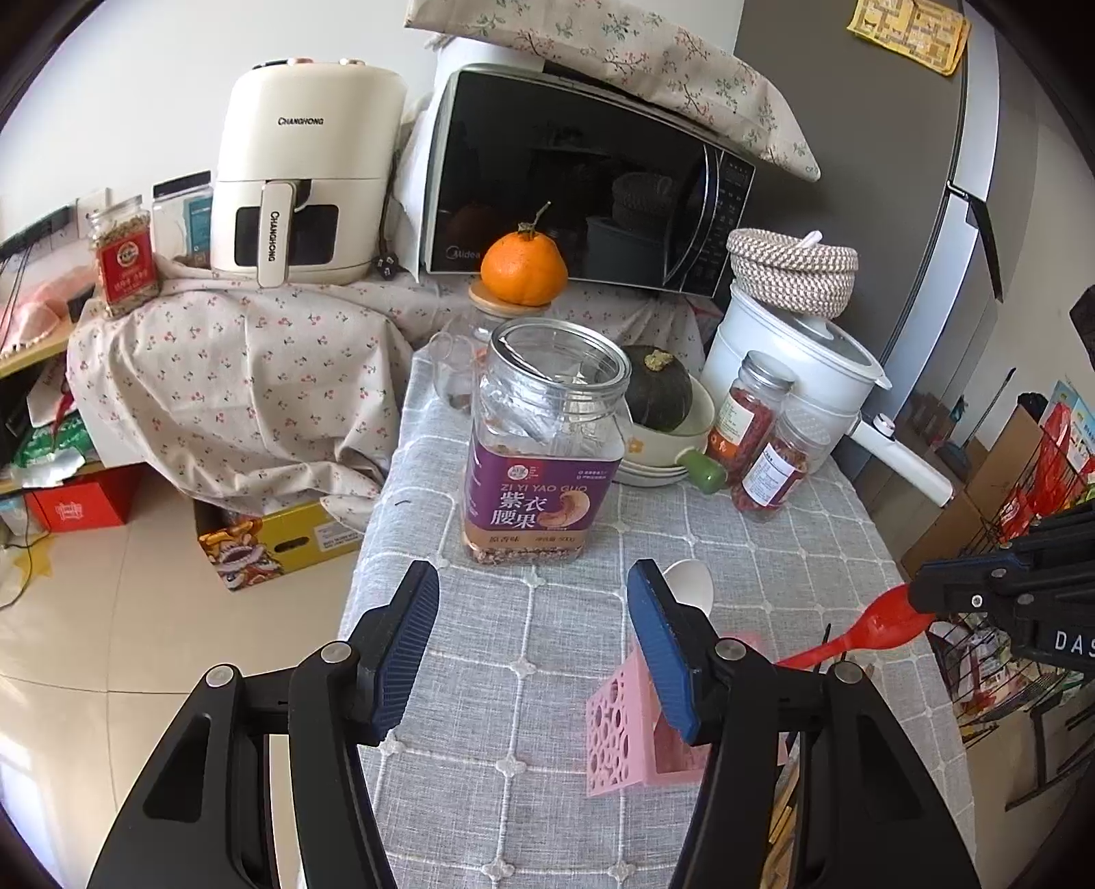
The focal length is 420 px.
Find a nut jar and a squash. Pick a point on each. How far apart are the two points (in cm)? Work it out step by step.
Nut jar: at (549, 409), depth ≈ 23.3 cm
Squash: at (659, 390), depth ≈ 37.3 cm
Gap across the image ≈ 11.3 cm
Depth gap = 37.3 - 23.3 = 14.0 cm
Total distance = sqrt(gap across the image^2 + depth gap^2) = sqrt(11.3^2 + 14.0^2) = 18.0 cm
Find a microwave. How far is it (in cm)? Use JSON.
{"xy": [648, 195], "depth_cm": 45.7}
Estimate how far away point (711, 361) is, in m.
0.505
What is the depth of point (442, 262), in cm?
42.6
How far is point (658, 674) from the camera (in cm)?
8.4
